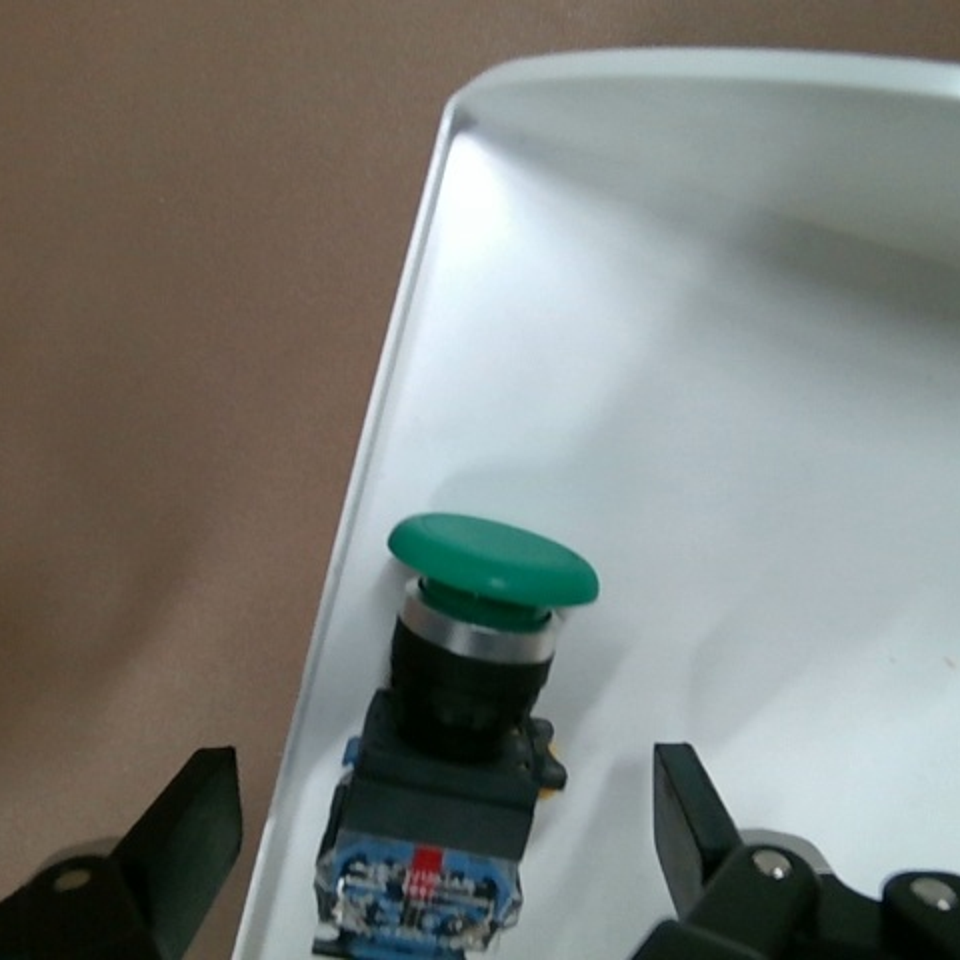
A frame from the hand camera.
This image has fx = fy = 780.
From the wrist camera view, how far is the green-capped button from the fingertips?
5.4 cm
